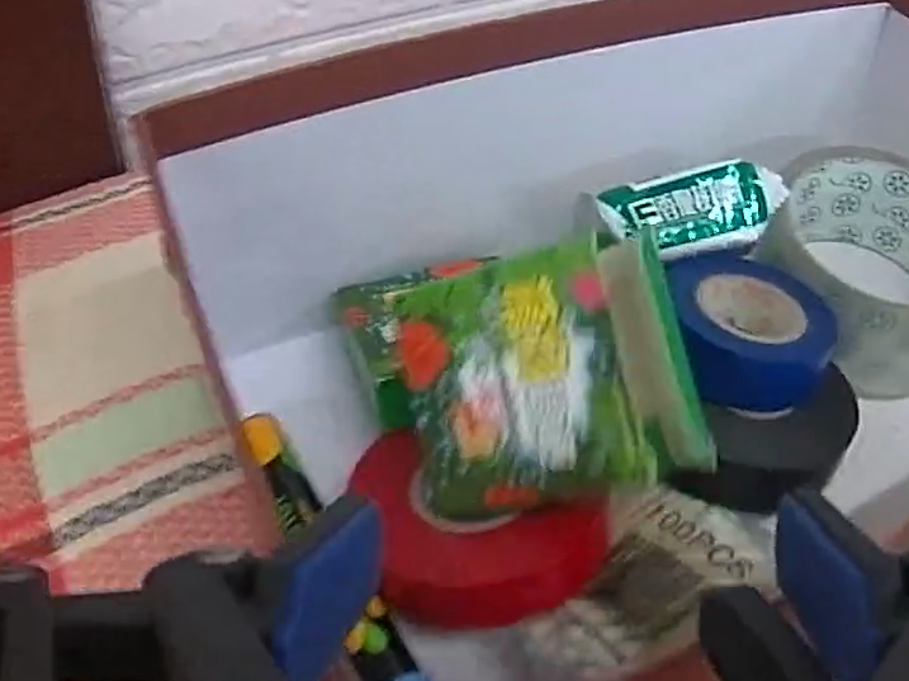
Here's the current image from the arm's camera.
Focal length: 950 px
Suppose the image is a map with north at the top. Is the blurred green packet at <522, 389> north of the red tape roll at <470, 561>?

Yes

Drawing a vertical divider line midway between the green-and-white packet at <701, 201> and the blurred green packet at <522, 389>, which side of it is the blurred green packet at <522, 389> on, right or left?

Left

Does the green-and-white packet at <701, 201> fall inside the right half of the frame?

Yes

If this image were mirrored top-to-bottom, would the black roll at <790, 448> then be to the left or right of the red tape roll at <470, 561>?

Right

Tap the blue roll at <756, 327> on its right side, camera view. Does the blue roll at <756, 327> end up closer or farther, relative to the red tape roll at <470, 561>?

Closer

